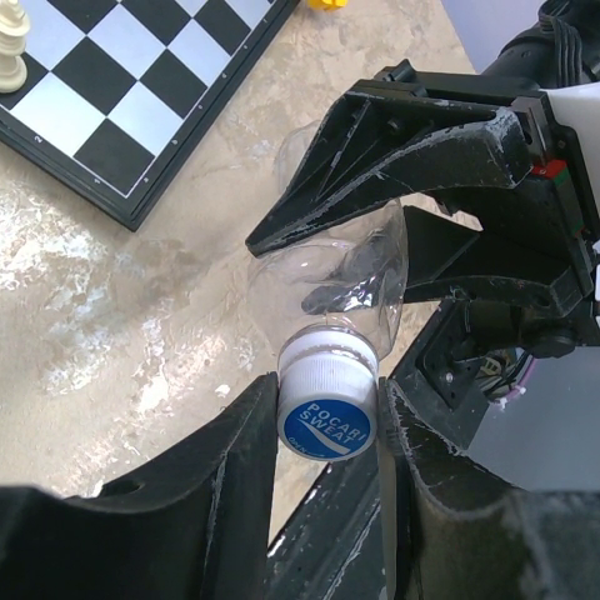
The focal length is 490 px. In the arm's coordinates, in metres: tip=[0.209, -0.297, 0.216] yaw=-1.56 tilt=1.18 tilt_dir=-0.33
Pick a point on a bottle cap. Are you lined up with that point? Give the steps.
Bottle cap: pixel (326, 365)
Going straight down, the gripper lands at: (130, 396)
Gap right in the picture ≈ -0.008 m (measured in the arm's xy plane; from this camera angle, the point appears right of the landing spot)
Gap up in the picture ≈ 0.004 m
Picture right, in the arm's axes = (cos(yaw), sin(yaw)) = (cos(-1.56), sin(-1.56)) = (0.011, -1.000)
Picture up, in the arm's axes = (-sin(yaw), cos(yaw)) = (1.000, 0.011)
Move = gap right * picture right + gap up * picture up = -0.008 * (0.011, -1.000) + 0.004 * (1.000, 0.011) = (0.004, 0.008) m
New position = tip + move = (0.209, -0.297) + (0.004, 0.008) = (0.213, -0.289) m
Distance to move = sqrt(0.004^2 + 0.008^2) = 0.009 m
Lined up (within 0.02 m)? 0.009 < 0.02, so yes
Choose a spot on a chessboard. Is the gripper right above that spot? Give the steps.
Chessboard: pixel (133, 78)
Going straight down, the gripper lands at: (130, 396)
Gap right in the picture ≈ -0.025 m
Gap up in the picture ≈ 0.198 m
Picture right, in the arm's axes = (cos(yaw), sin(yaw)) = (cos(-1.56), sin(-1.56)) = (0.011, -1.000)
Picture up, in the arm's axes = (-sin(yaw), cos(yaw)) = (1.000, 0.011)
Move = gap right * picture right + gap up * picture up = -0.025 * (0.011, -1.000) + 0.198 * (1.000, 0.011) = (0.198, 0.027) m
New position = tip + move = (0.209, -0.297) + (0.198, 0.027) = (0.407, -0.270) m
Distance to move = sqrt(0.198^2 + 0.027^2) = 0.200 m
Lined up (within 0.02 m)? 0.200 >= 0.02, so no
